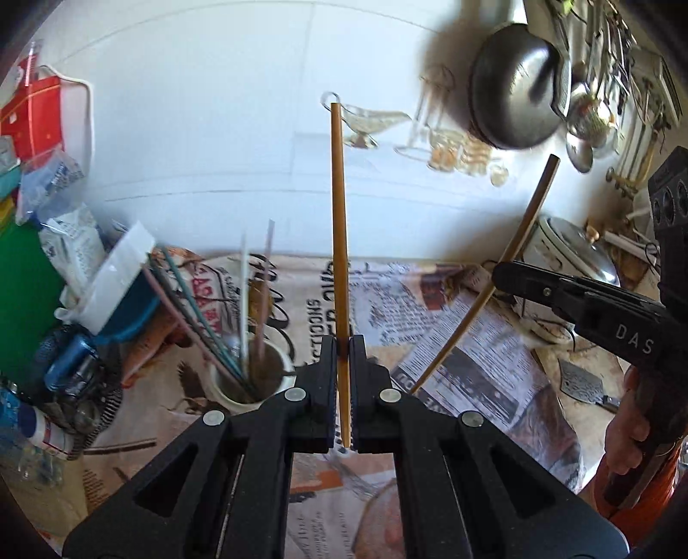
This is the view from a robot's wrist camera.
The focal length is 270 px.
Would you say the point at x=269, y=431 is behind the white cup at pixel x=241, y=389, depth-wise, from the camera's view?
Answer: No
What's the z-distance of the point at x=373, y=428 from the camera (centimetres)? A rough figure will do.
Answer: 7 cm or so.
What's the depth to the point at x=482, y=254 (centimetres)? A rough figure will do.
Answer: Estimated at 55 cm.
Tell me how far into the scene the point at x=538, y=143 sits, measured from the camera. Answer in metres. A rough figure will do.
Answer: The depth is 0.32 m.
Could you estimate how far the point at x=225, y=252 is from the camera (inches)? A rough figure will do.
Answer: It's 17 in away.
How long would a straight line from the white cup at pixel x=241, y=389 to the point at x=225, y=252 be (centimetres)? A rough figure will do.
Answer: About 26 cm apart.
